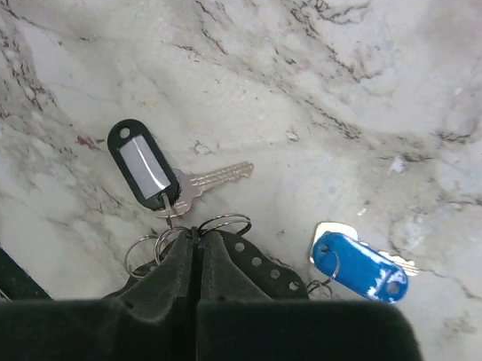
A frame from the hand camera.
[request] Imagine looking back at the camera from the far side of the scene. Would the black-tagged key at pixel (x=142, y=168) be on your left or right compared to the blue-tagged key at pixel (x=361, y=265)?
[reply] right
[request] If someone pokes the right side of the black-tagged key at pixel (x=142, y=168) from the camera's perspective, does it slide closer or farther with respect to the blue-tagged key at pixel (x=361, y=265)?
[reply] farther
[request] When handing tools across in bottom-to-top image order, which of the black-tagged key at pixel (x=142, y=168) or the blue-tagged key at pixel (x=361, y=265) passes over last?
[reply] the black-tagged key
